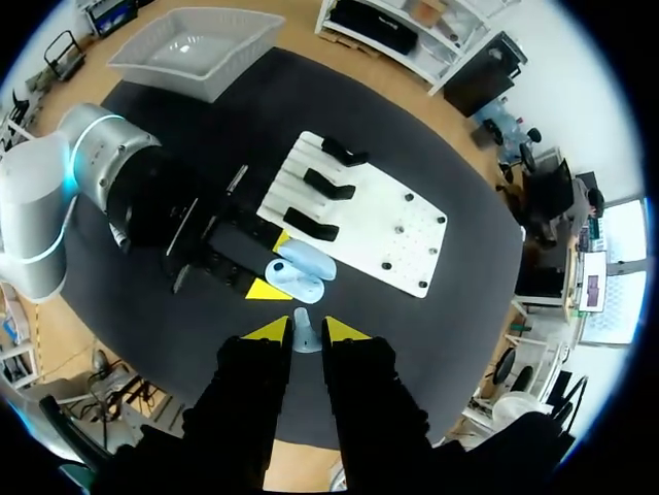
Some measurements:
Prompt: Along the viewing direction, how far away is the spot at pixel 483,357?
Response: Approx. 36.8 cm.

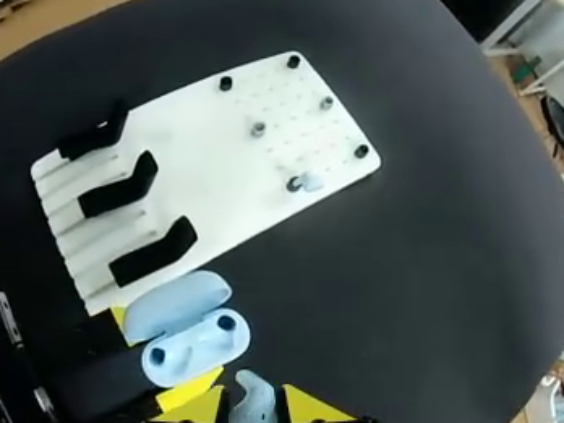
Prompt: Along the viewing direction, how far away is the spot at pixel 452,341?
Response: Approx. 29.8 cm.

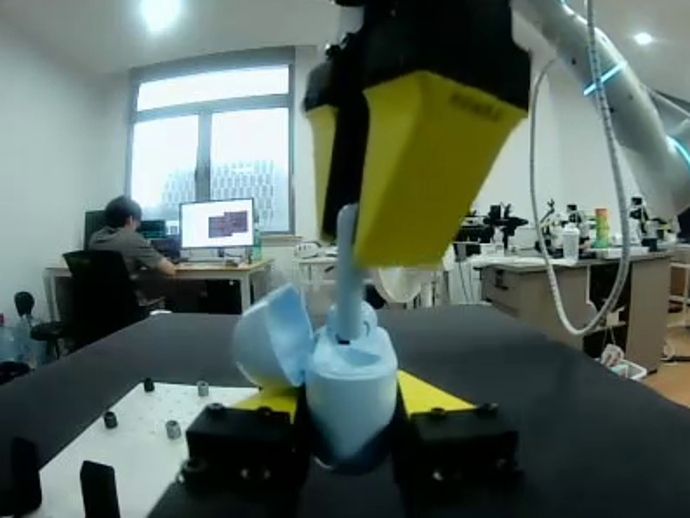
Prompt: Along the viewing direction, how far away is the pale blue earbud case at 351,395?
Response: Approx. 8.1 cm.

